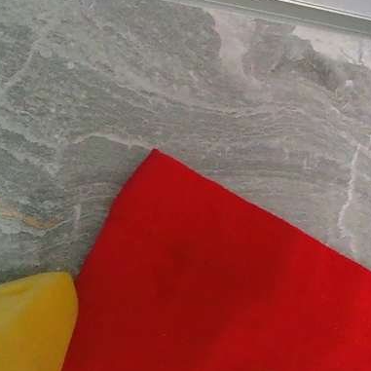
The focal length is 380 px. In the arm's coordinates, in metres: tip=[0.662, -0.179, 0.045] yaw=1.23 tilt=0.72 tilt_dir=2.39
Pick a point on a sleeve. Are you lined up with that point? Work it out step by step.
Sleeve: at (201, 277)
Where the gripper would land, going straight down: (214, 286)
Gap right in the picture ≈ -0.004 m
Gap up in the picture ≈ 0.003 m
Picture right, in the arm's axes = (cos(yaw), sin(yaw)) = (cos(1.23), sin(1.23)) = (0.334, 0.942)
Picture up, in the arm's axes = (-sin(yaw), cos(yaw)) = (-0.942, 0.334)
Move = gap right × picture right + gap up × picture up = -0.004 × (0.334, 0.942) + 0.003 × (-0.942, 0.334) = (-0.004, -0.003) m
Target = tip + move = (0.662, -0.179) + (-0.004, -0.003) = (0.658, -0.182) m
Length of the move = √((-0.004)² + (-0.003)²) = 0.005 m
Lined up (within 0.02 m)? 0.005 < 0.02, so yes
